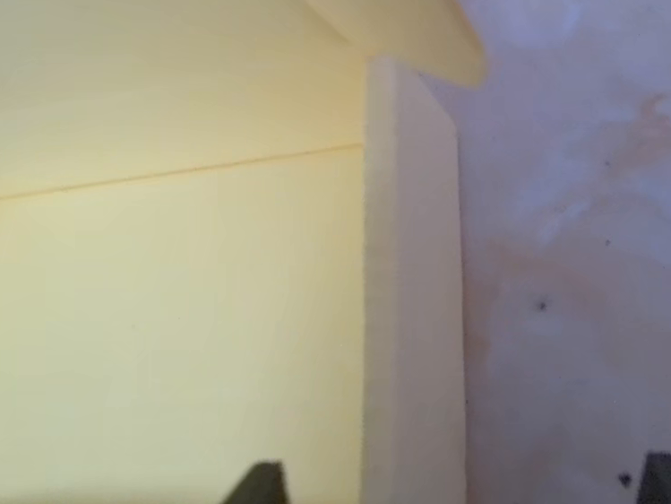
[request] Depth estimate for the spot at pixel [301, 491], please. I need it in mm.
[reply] Approximately 142 millimetres.
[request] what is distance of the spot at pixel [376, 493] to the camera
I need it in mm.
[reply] Approximately 89 millimetres.
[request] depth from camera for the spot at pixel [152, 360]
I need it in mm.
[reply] Approximately 166 millimetres.
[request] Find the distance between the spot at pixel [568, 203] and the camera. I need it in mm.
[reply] Approximately 119 millimetres.
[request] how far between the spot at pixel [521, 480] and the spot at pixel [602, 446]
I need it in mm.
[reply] Approximately 17 millimetres.
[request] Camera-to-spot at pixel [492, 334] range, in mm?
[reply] Approximately 124 millimetres.
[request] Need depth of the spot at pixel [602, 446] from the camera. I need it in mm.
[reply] Approximately 112 millimetres.
